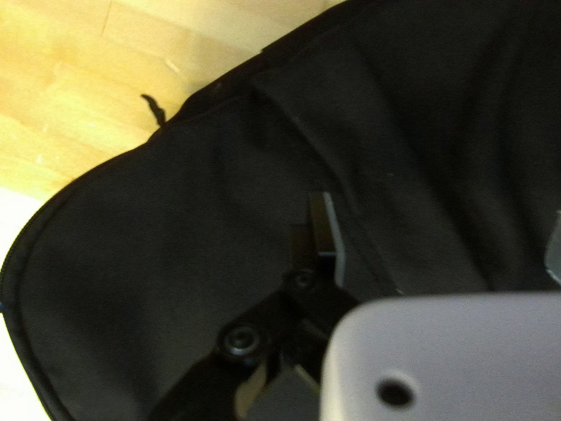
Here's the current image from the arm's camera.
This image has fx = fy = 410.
the surface at 272,27/the surface at 364,251 closer to camera: The surface at 364,251
distance from camera to the surface at 250,213: 8.7 inches
the surface at 202,177 distance from lens: 8.6 inches
